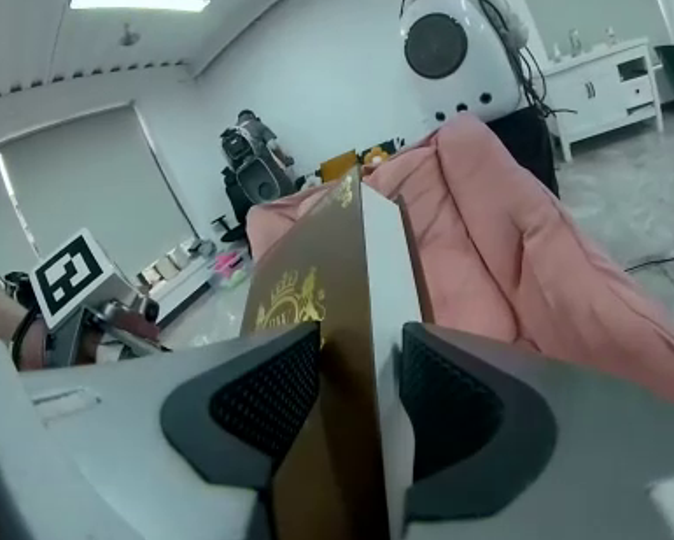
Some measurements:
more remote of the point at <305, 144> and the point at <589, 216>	the point at <305, 144>
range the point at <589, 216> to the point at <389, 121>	6.9 ft
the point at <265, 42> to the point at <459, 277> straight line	11.5 ft
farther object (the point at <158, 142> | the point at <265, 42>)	the point at <158, 142>
